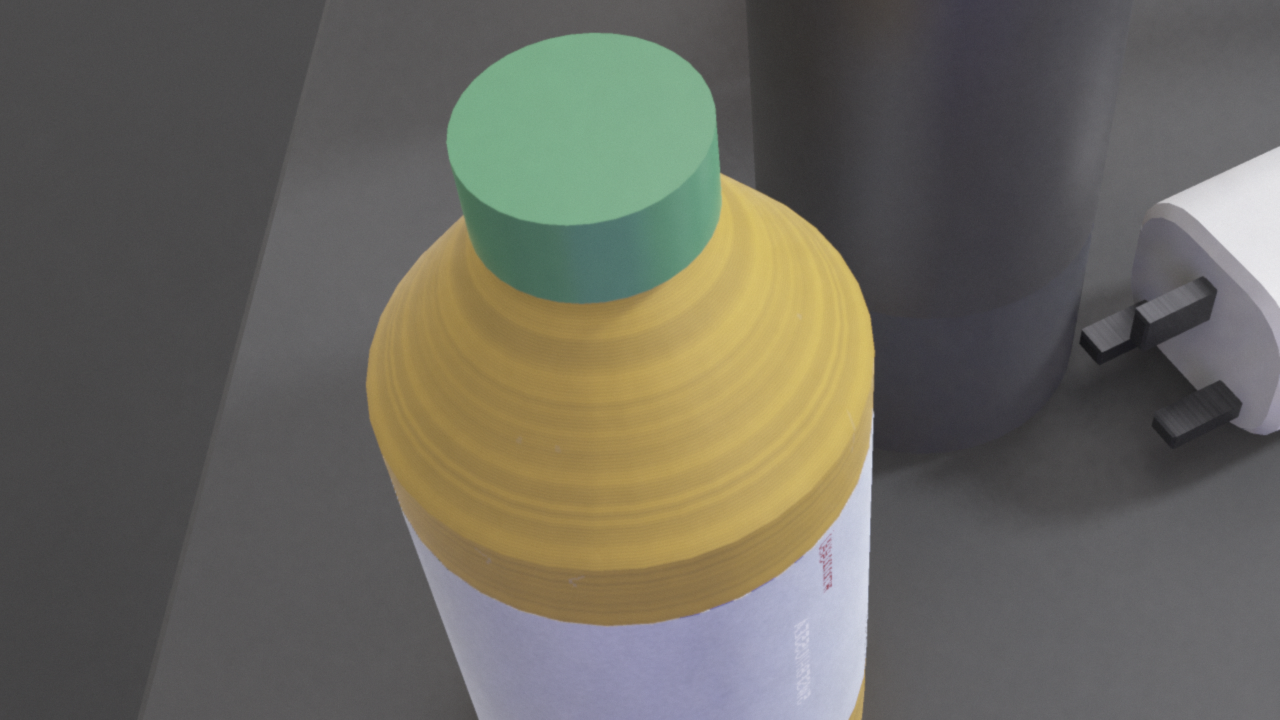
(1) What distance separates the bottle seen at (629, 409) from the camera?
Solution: 8 inches
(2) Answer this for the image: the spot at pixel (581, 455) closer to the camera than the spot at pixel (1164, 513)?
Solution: yes
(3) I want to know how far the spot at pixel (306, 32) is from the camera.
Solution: 70 inches
